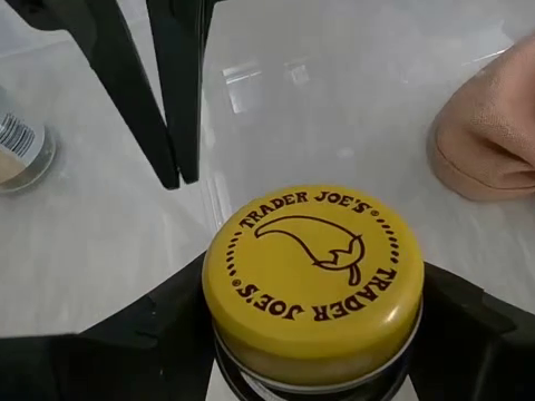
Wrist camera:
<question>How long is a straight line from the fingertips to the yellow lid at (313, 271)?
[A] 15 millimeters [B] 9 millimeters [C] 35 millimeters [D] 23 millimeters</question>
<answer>C</answer>
